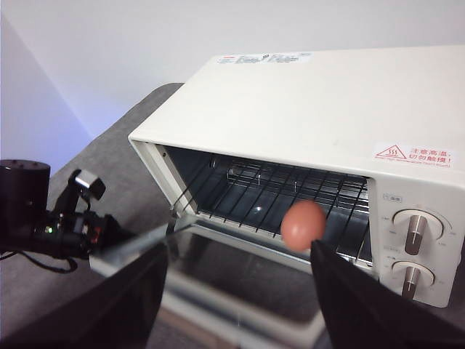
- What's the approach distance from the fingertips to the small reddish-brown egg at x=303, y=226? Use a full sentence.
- The gripper's remaining advance to be level with the small reddish-brown egg at x=303, y=226 is 8.1 inches.
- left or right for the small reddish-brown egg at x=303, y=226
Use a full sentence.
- The small reddish-brown egg at x=303, y=226 is positioned to the gripper's right.
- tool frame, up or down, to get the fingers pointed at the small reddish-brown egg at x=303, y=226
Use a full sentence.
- To aim directly at the small reddish-brown egg at x=303, y=226, the end effector must shift, in its own frame, down.
